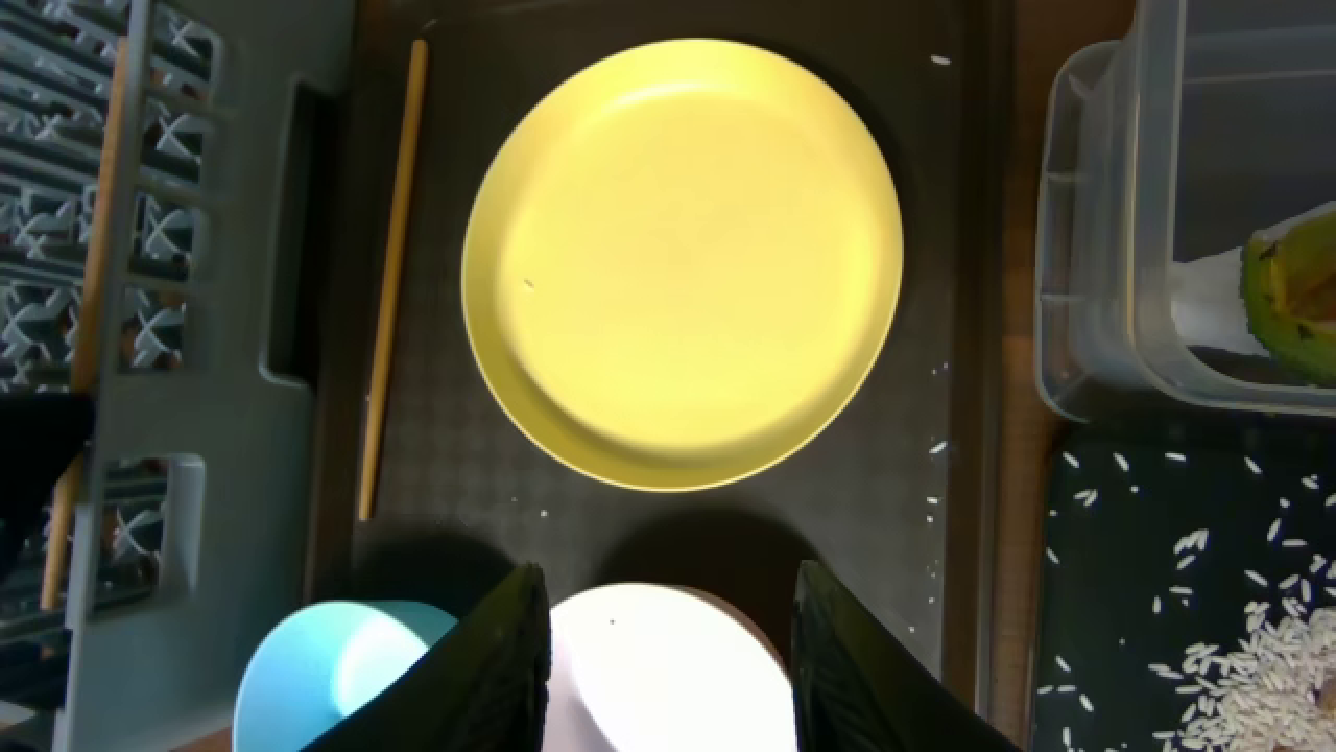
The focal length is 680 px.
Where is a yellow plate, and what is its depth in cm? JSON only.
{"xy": [683, 247], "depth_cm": 29.1}
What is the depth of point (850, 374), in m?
0.266
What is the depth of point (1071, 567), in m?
0.241
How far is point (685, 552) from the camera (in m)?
0.283
